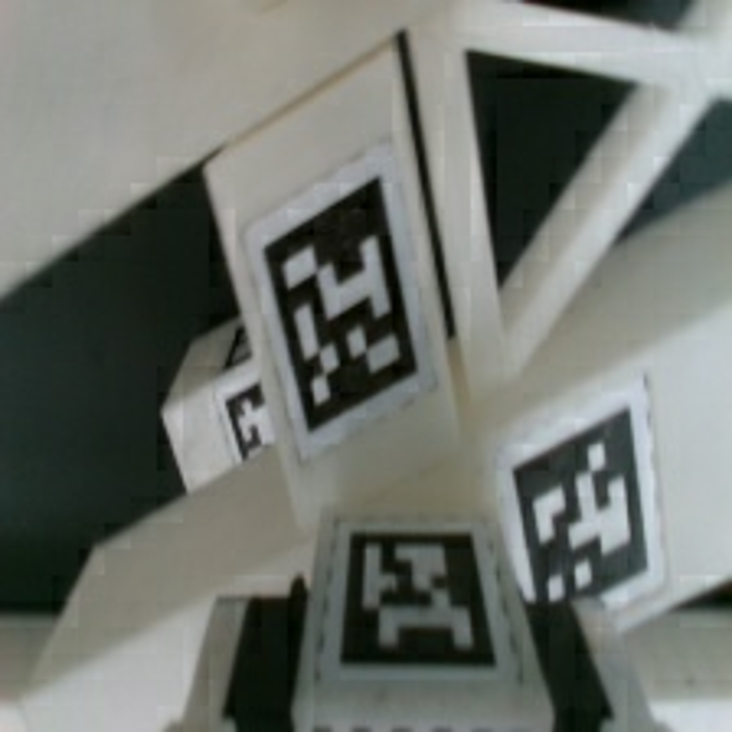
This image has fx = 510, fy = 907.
The distance between the lens and point (531, 589) is 0.103m.
From the lens, point (700, 308) is about 0.095m away.
Between point (89, 341) and point (700, 308), the distance is 0.190m.
